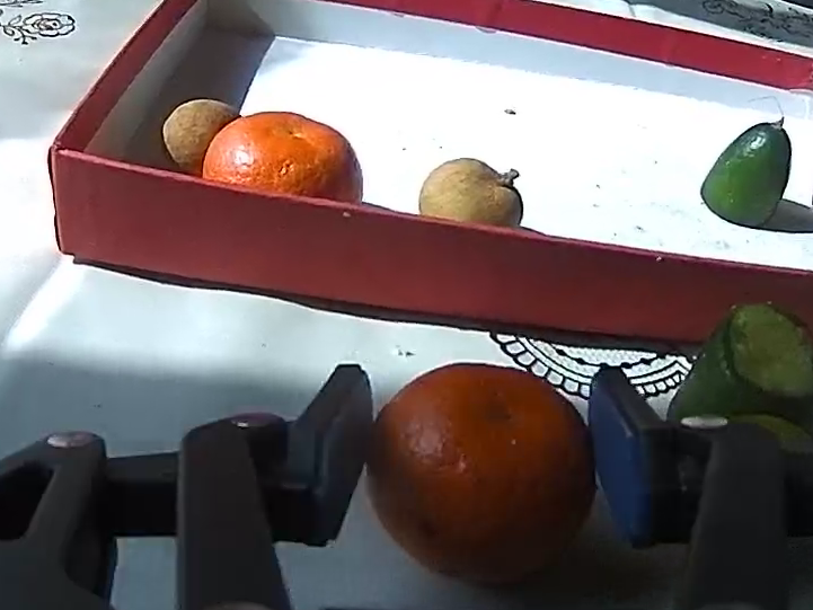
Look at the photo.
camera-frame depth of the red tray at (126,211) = 20.8 cm
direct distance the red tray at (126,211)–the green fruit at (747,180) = 21.8 cm
